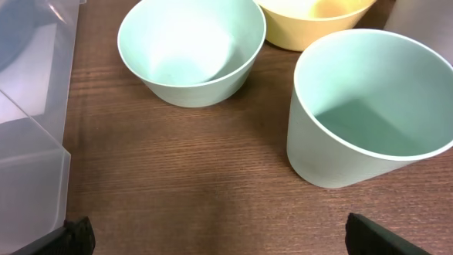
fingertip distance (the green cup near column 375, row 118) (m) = 0.140
